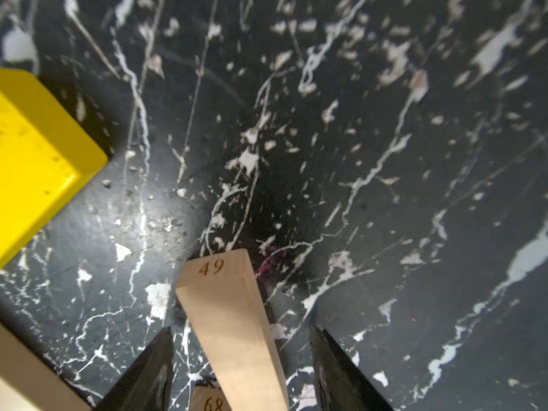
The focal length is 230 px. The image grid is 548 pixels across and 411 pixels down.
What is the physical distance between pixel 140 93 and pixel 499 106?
10.0 cm

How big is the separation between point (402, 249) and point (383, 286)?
0.016m

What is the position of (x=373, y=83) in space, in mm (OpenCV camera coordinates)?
(26, -31, 67)

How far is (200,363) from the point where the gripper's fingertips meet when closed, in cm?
3.5

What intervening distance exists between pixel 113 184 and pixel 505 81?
0.117 meters

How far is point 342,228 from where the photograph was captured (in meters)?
0.084

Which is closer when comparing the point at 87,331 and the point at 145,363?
the point at 145,363

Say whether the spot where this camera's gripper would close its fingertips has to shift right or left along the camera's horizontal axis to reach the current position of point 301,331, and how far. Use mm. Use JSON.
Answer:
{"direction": "right", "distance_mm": 24}

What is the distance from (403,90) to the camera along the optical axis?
0.225 feet

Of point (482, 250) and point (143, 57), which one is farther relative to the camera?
point (482, 250)

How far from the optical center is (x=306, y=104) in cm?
6.7

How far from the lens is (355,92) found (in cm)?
6.7

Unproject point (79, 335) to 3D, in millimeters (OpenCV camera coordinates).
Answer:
(-92, 58, 97)

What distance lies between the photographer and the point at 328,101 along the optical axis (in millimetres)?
68

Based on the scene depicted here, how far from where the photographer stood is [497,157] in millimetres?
78

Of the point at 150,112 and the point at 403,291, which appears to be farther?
the point at 403,291

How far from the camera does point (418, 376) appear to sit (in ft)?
0.392

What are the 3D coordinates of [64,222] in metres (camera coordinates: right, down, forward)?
(-0.077, 0.006, 0.075)

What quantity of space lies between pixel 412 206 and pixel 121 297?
4.55 inches

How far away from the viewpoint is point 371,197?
80 mm

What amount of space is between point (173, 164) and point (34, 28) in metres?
0.048

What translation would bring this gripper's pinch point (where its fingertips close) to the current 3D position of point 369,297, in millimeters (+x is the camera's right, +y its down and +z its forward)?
(50, -17, 4)

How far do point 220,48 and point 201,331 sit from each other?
8.4 centimetres

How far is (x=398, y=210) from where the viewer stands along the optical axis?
83mm

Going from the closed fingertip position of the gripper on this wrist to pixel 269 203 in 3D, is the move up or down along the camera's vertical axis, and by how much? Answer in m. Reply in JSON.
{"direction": "up", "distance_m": 0.052}
